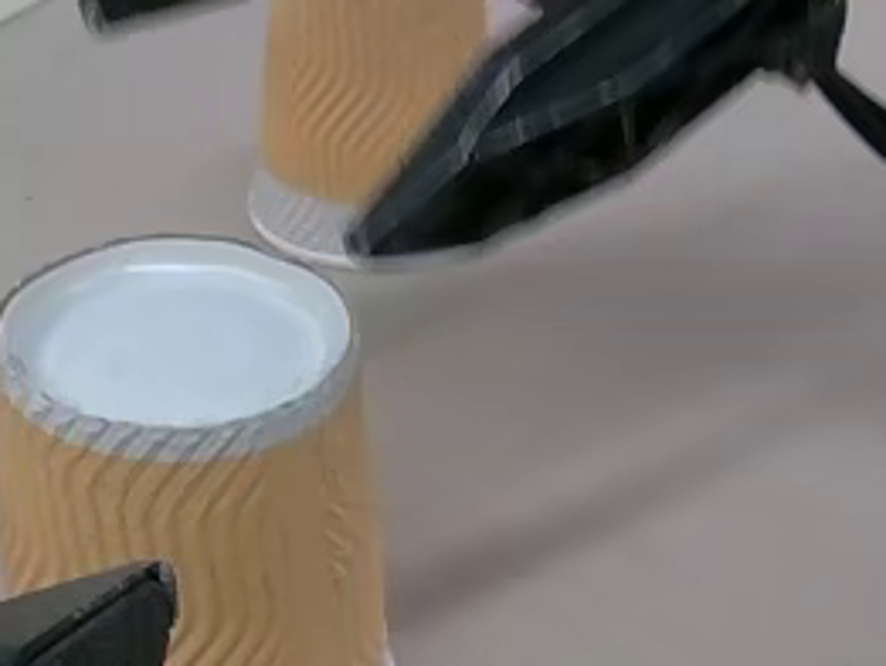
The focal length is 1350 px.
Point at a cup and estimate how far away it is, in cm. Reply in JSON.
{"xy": [181, 419], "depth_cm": 18.6}
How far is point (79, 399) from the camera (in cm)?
18.6
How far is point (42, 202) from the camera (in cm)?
37.8
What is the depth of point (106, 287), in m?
0.209
